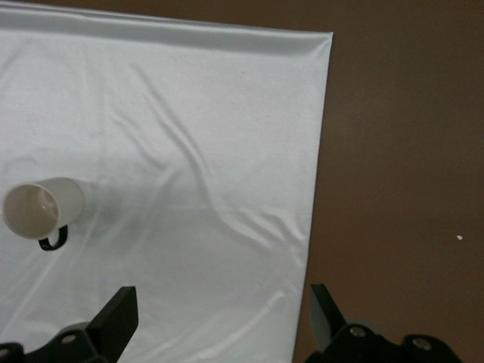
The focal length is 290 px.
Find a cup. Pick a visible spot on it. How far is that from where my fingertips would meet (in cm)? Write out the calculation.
Where the fingertips would meet: at (224, 289), depth ~ 16.4 cm
Cup: at (39, 208), depth ~ 53.2 cm
Ahead = object depth - fingertip depth = 53.2 - 16.4 = 36.8 cm
Right of the fingertips ~ -36.3 cm
Down from the fingertips ~ -1.3 cm
Total distance = sqrt(ahead**2 + right**2 + down**2) = sqrt(36.8**2 + (-36.3)**2 + (-1.3)**2) = 51.7 cm
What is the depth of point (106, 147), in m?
0.534
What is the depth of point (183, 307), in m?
0.590
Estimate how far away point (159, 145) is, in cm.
53.6
